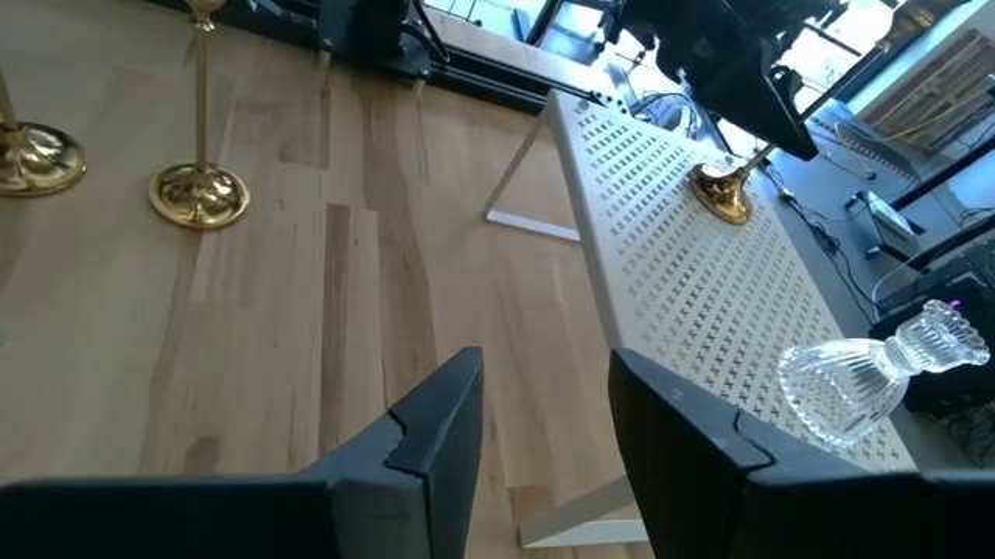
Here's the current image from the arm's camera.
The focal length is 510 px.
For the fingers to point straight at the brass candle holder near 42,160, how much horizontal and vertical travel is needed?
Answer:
33.1 cm to the left; 1.3 cm up
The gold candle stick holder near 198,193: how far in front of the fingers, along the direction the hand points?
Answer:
28.6 cm
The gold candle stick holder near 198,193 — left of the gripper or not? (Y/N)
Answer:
Y
